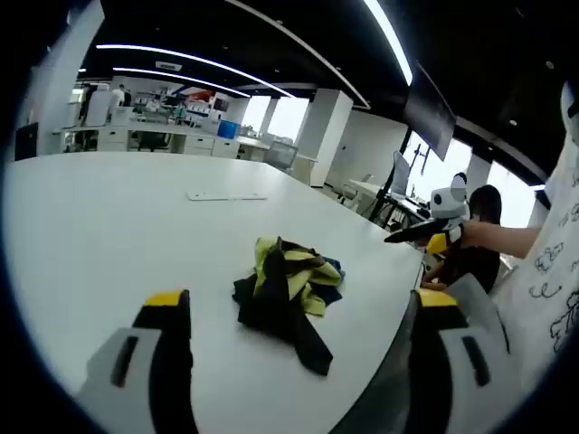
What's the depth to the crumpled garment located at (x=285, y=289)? 232 mm or so.
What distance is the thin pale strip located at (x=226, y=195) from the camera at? Roughly 598 mm.
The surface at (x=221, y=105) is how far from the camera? Somewhere near 4462 mm.
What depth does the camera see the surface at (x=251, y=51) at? It's about 3111 mm away.
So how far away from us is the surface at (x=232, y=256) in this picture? 346 mm or so.
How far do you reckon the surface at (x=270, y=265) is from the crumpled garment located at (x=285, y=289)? Estimated: 38 mm.
